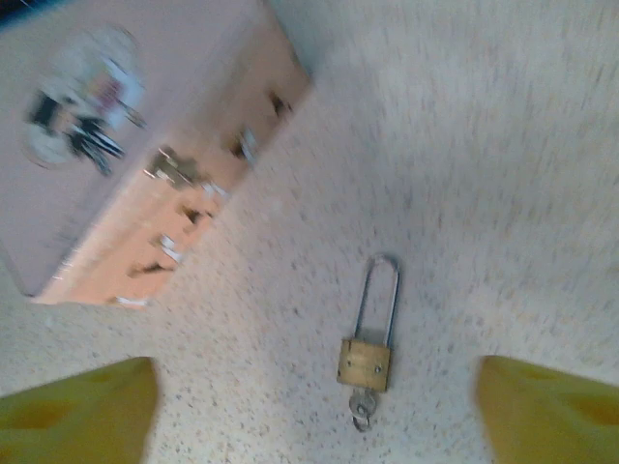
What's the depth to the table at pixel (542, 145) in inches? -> 8.7
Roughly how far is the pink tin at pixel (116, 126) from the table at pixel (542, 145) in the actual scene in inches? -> 10.5
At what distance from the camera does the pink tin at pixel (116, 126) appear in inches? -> 9.7
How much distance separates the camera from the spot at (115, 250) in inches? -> 9.9
